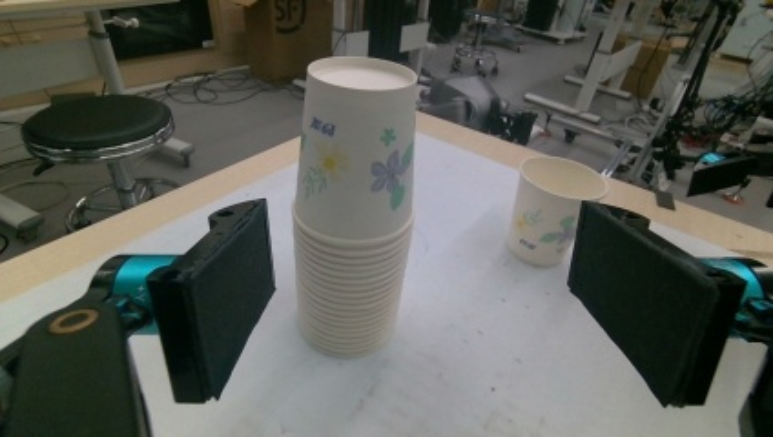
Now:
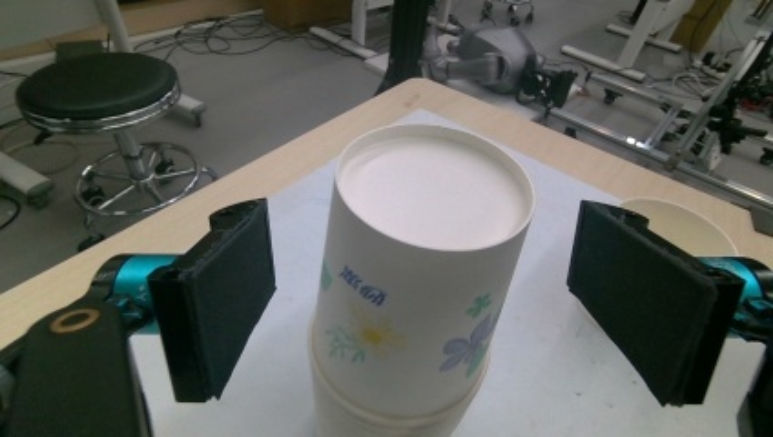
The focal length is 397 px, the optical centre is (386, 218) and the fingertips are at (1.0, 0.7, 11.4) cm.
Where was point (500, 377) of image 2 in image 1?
[442, 290]
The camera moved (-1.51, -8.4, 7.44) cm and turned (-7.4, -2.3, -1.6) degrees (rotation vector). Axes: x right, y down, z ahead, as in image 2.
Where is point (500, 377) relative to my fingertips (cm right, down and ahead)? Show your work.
Match in image 1: (442, 290)
Lens distortion: small
Without the rotation = (442, 290) rotated by (7.4, 2.3, 1.6) degrees = (456, 240)
Shift in y = 240 - 377 = -137 px
Pixels from centre = 240 - 218 = 22 px
Depth = (focal length · move down - pixels from centre · move ahead) / shift = (397 · (-8.4) - 22 · 7.44) / (-137) = (-3334.8 - 163.68) / (-137) = -3498.48 / (-137) = 25.5 cm
Right of the camera = (x - centre x) · depth / focal length = (500 - 386) · 25.5 / 397 = 7.3 cm
Down from the camera = (y - centre y) · depth / focal length = (377 - 218) · 25.5 / 397 = 10.2 cm
Offset = (right, down, depth) - fingertips = (7.3, 10.2, 25.5) - (1.0, 0.7, 11.4) = (6.3, 9.5, 14.1) cm
Between the fingers? no
